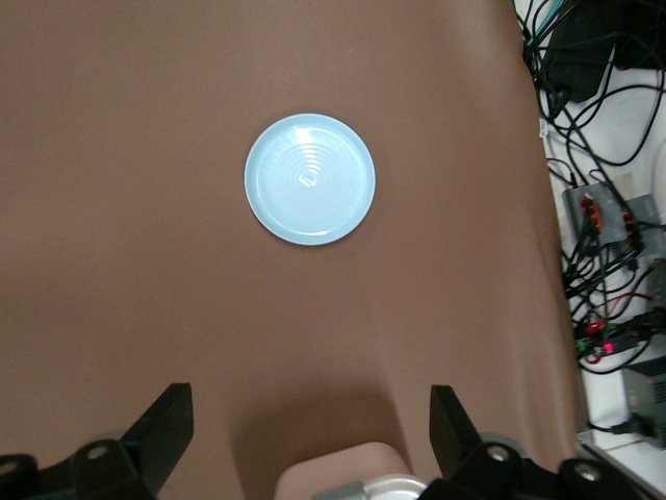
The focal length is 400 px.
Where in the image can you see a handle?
[341, 493]

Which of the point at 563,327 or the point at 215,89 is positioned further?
the point at 563,327

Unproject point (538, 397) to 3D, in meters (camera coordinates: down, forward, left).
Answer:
(0.230, 0.644, -0.325)

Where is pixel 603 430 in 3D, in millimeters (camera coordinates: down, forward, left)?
(292, 662, -442)

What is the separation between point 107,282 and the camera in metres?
0.572

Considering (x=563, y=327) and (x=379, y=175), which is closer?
(x=379, y=175)

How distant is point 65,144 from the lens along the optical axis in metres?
0.558

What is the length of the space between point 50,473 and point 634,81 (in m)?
0.842

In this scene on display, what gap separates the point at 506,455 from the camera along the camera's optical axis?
10.3cm

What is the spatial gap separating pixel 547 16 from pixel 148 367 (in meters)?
0.804

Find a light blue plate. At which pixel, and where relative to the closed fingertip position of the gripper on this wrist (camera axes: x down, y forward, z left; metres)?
(310,179), offset (-0.171, 0.422, 0.027)

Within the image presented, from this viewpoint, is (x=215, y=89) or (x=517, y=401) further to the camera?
(x=517, y=401)

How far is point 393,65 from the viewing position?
595mm

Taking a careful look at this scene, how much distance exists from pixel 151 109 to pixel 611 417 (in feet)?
2.859

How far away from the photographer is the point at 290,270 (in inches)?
23.47

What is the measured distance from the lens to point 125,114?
0.564m

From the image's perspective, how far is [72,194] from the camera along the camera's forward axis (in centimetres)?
56.2

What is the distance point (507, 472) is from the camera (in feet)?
0.320

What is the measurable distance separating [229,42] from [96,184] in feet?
0.908
